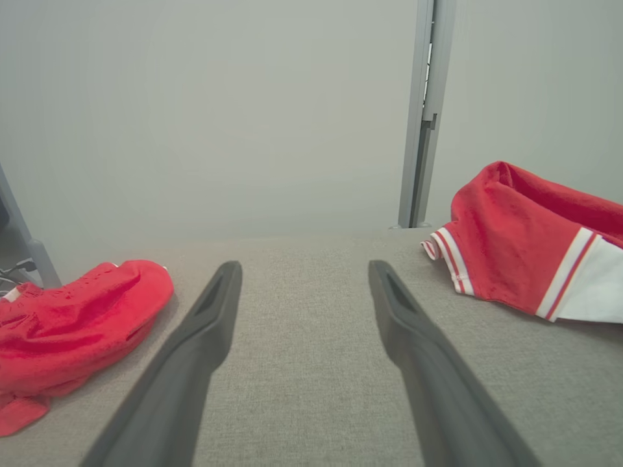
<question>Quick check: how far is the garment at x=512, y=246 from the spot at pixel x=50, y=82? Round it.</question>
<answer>36 in.</answer>
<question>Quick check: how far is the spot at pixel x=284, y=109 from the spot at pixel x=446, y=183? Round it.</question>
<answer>17 in.</answer>
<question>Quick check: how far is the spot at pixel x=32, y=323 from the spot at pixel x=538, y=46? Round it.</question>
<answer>36 in.</answer>
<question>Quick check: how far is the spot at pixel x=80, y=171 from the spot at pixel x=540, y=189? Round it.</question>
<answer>36 in.</answer>
